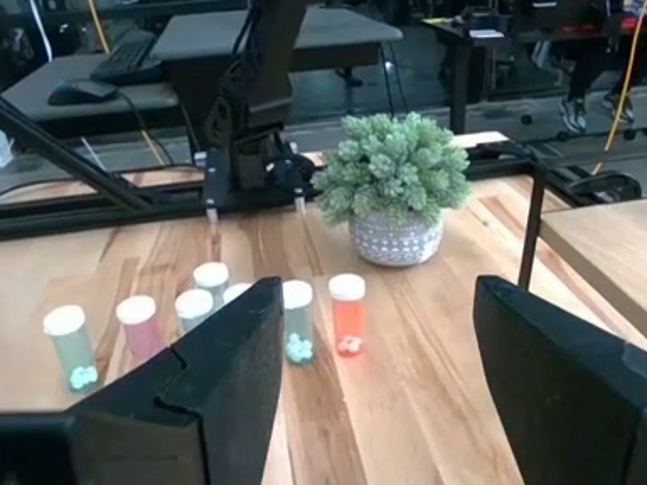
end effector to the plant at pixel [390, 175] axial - 363 mm
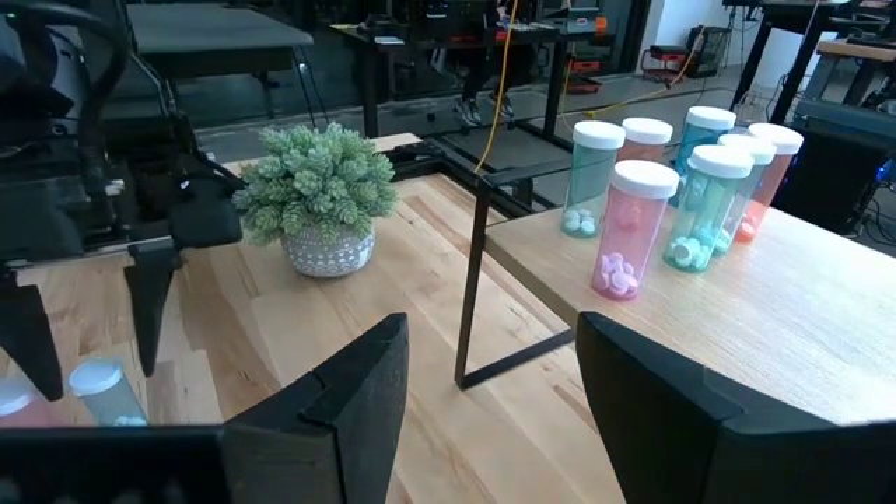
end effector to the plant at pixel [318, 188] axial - 288 mm
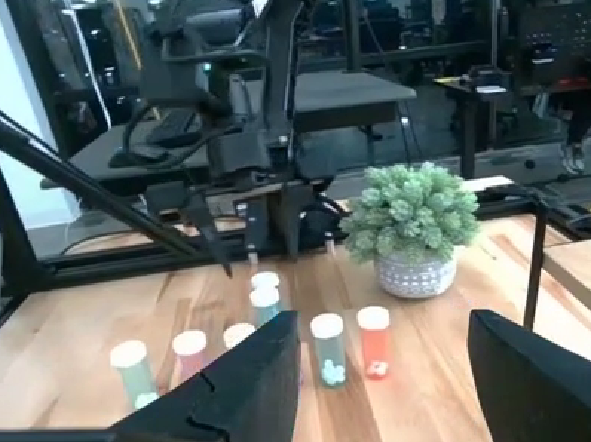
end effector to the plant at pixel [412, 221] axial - 360 mm
